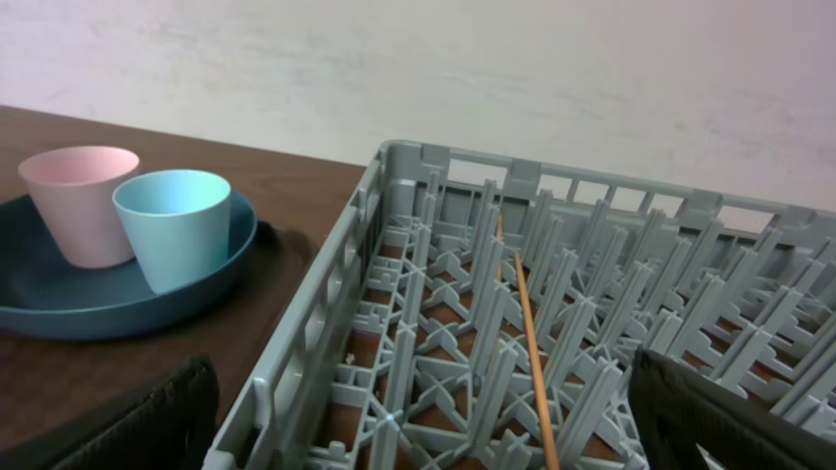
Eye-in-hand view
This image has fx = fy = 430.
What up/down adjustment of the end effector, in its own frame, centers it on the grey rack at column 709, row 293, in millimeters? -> The up/down move of the end effector in its own frame that lines it up with the grey rack at column 709, row 293 is 98 millimeters down.
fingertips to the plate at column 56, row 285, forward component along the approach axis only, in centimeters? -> Around 20.6 centimeters to go.
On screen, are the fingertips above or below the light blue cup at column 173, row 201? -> In the photo, the fingertips are below the light blue cup at column 173, row 201.
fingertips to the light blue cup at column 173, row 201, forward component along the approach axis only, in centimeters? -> Around 24.3 centimeters to go.
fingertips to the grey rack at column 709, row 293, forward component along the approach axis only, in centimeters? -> Around 19.4 centimeters to go.
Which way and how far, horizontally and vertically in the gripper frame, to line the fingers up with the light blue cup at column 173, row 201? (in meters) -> It's 0.194 meters to the left and 0.045 meters down.
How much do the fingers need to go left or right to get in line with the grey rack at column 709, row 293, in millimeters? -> Should be 217 millimeters to the right.
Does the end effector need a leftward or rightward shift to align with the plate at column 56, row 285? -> Left, no doubt.
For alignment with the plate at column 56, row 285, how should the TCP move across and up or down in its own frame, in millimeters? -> To center the plate at column 56, row 285 on the tool axis, the gripper moves 279 millimeters to the left and 101 millimeters down.
